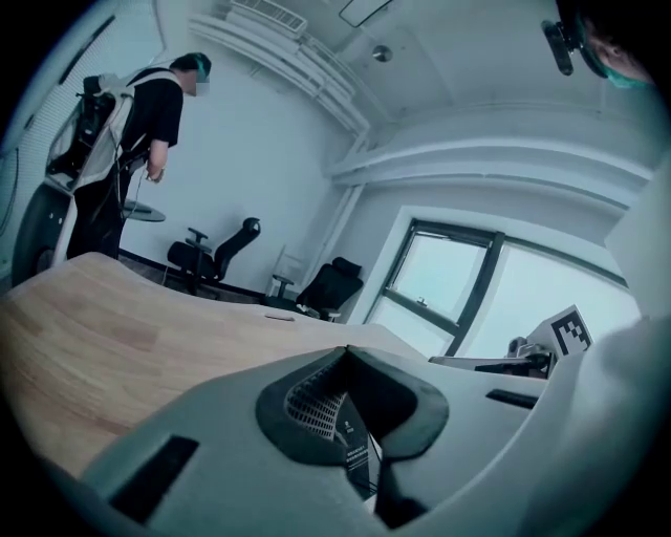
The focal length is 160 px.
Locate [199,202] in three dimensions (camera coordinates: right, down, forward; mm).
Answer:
(-1505, -714, 1310)

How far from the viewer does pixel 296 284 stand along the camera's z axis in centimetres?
215.9

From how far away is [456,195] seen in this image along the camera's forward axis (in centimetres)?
113.8

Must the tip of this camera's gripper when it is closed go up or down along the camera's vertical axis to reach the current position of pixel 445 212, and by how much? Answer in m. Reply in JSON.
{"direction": "up", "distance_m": 0.570}

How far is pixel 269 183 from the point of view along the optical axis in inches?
67.05

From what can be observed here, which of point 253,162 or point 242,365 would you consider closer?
point 242,365

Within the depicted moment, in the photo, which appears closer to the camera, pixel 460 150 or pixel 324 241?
pixel 460 150

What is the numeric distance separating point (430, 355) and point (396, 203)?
1554mm

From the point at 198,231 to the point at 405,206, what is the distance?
7.268ft

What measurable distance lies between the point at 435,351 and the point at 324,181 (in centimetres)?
241.6

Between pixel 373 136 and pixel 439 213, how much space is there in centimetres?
162.7

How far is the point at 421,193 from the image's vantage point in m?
1.411

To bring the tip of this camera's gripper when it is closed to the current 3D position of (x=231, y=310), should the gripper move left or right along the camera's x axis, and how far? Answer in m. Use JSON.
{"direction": "left", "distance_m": 0.331}

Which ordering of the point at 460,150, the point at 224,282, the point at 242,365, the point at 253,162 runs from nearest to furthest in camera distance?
the point at 242,365, the point at 460,150, the point at 253,162, the point at 224,282

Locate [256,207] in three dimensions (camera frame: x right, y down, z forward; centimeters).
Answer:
(-99.6, -74.3, 170.4)

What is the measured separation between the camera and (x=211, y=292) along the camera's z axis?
5.126ft

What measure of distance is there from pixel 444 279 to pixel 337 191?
6.050 feet

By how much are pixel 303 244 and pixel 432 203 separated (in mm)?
1663

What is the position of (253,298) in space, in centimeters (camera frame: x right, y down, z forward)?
(-116.9, 39.5, 197.6)

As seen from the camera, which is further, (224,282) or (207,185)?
(224,282)

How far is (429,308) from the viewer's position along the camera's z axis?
1.356 m

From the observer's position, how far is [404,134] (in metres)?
1.617

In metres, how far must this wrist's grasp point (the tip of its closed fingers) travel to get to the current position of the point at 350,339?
0.554

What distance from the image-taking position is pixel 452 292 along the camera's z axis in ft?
4.136

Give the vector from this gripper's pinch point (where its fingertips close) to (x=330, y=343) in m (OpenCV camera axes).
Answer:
(-0.039, 0.201, 0.405)

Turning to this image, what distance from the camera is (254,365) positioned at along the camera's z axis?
0.921 ft

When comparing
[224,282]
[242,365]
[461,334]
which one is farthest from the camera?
[224,282]
